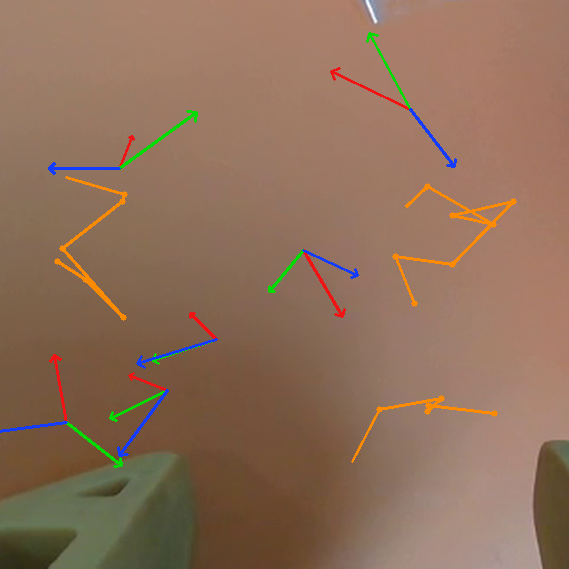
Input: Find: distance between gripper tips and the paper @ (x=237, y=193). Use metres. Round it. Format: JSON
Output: {"value_m": 0.04}
